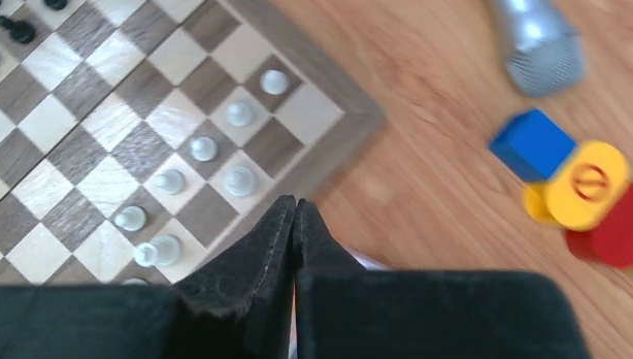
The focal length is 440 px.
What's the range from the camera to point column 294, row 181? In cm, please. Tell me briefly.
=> Looking through the camera, point column 294, row 181 is about 29.1cm away.
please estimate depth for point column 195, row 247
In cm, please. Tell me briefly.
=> The depth of point column 195, row 247 is 28.7cm.
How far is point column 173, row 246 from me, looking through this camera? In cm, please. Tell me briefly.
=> Point column 173, row 246 has a depth from the camera of 28.3cm.
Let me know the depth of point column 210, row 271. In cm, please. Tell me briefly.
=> From where the picture was taken, point column 210, row 271 is about 8.6cm away.
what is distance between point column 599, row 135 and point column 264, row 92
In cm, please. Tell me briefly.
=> As the crow flies, point column 599, row 135 to point column 264, row 92 is 24.6cm.
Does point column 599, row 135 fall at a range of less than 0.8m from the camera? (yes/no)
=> Yes
